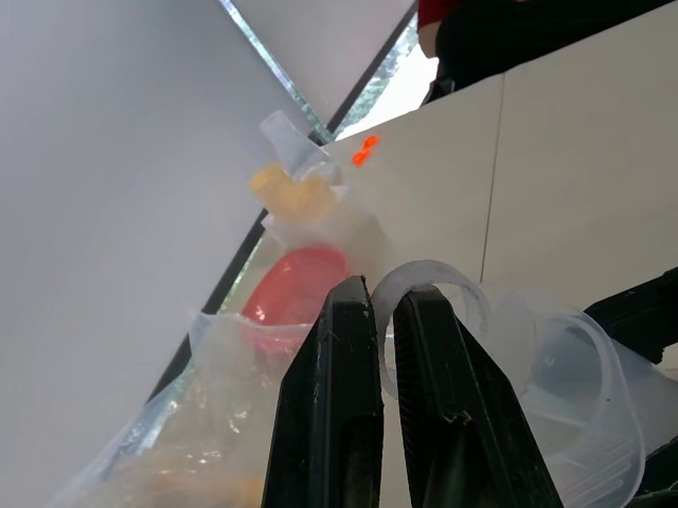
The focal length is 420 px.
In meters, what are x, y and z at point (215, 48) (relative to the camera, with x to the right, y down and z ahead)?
(-0.243, -0.408, 0.816)

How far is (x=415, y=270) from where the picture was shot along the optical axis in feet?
0.300

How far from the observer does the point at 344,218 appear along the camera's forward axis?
51.2cm

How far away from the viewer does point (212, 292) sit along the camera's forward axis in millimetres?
743

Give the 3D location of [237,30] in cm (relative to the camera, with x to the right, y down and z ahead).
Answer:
(-20.9, -46.4, 85.2)

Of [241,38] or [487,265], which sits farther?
[241,38]

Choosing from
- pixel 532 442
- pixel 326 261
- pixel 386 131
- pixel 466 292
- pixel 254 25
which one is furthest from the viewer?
pixel 254 25

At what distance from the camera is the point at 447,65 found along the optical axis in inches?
36.33

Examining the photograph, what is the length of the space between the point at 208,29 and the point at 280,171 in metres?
0.475

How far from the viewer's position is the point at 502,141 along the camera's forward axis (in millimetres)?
491

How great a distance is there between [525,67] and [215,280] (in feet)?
1.950

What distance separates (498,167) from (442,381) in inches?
17.66

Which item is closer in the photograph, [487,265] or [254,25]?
[487,265]

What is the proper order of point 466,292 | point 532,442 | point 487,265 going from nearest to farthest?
1. point 532,442
2. point 466,292
3. point 487,265

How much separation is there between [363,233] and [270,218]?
148 millimetres

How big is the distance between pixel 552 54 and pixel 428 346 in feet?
2.016

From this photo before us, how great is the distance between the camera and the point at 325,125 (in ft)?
3.267

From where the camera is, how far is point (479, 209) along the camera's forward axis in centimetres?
43.9

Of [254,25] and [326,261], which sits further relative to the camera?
[254,25]

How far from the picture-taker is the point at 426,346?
6.8 cm

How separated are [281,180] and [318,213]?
6.3cm

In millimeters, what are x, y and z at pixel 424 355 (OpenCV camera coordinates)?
(14, 16, 67)

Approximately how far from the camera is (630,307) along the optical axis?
0.393 feet
